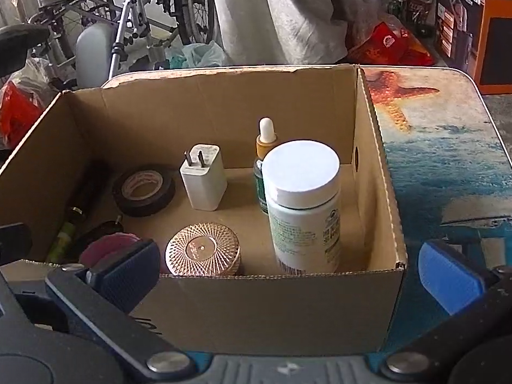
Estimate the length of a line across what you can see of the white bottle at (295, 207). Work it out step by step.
Physical span ≈ 5.1 cm
Endpoints: (267, 208), (340, 206)
Apparent span = sqrt((340 - 267)^2 + (208 - 206)^2) = 73 px
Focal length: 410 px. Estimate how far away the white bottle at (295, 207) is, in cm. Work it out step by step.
Depth = focal length * physical span / apparent span = 410 * 5.1 / 73 = 28.6 cm
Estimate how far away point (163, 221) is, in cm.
39.7
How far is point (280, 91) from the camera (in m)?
0.393
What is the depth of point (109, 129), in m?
0.427
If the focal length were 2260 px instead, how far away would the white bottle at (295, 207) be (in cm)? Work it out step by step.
Depth = focal length * physical span / apparent span = 2260 * 5.1 / 73 = 157.9 cm
